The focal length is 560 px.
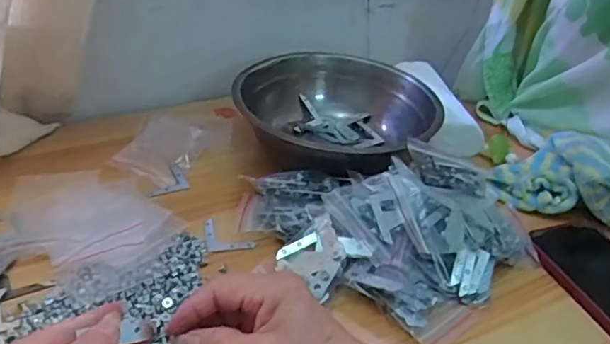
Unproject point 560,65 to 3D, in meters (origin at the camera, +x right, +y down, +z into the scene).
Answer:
(0.276, -0.115, 0.606)

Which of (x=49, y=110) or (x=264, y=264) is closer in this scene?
(x=264, y=264)

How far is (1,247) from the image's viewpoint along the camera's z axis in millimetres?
443

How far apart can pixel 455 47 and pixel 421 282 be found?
49.5cm

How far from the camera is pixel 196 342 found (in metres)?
0.317

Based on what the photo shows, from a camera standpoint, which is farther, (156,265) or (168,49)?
(168,49)

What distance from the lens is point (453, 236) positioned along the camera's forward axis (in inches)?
17.54

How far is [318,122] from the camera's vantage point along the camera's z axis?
25.93 inches

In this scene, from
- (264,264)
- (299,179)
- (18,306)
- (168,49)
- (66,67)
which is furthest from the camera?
(168,49)

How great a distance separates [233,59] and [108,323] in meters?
0.459

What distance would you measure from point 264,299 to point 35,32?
39.2 cm

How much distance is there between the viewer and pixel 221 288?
12.54 inches

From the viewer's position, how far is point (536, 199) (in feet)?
1.803

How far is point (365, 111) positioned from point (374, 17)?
17.6cm

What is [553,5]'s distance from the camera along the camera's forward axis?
24.29 inches

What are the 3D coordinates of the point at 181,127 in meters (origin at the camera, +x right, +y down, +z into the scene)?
(-0.136, -0.049, 0.617)

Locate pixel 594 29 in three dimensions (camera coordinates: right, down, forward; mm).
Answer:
(302, -148, 584)

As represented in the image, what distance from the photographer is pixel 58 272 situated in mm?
427

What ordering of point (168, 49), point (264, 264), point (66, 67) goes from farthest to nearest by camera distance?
point (168, 49)
point (66, 67)
point (264, 264)

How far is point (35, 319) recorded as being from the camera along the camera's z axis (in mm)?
390

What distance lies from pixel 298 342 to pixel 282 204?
205 mm

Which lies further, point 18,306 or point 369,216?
point 369,216

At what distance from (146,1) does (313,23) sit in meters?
0.217
